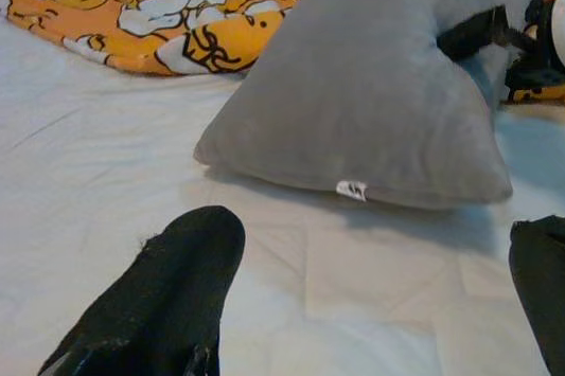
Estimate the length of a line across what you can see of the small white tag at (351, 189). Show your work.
True size ≈ 2.3 cm
Edges: (336, 185), (365, 193)
Size in pixels = √((365 - 336)² + (193 - 185)²) = 30 px
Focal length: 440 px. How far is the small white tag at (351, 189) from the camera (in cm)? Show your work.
Distance from the camera = focal length × true size / size in pixels = 440 × 2.3 / 30 = 33.7 cm
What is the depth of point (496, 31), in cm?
30.7
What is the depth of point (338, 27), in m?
0.350
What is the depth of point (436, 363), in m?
0.283
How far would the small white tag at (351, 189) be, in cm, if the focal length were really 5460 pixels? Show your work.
Distance from the camera = focal length × true size / size in pixels = 5460 × 2.3 / 30 = 418.6 cm
